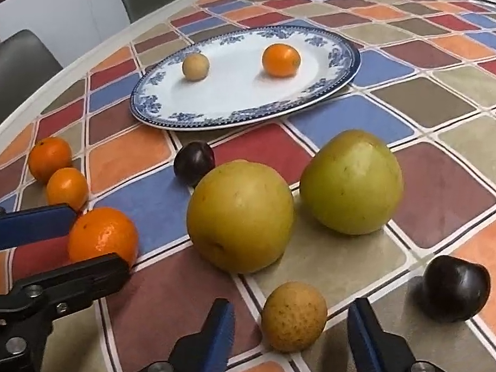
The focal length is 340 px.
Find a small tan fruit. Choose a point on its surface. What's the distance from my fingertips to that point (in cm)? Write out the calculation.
Where the fingertips would meet: at (293, 310), depth ≈ 12.9 cm
Small tan fruit: at (294, 315), depth ≈ 12.0 cm
Forward = object depth − fingertip depth = 12.0 − 12.9 = -0.9 cm
Right of the fingertips ≈ 0.0 cm
Down from the fingertips ≈ 0.0 cm
Straight-line distance = √(forward² + right² + down²) = √((-0.9)² + 0.0² + 0.0²) = 0.9 cm
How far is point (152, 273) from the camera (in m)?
0.163
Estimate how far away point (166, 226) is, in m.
0.183
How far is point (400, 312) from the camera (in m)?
0.136
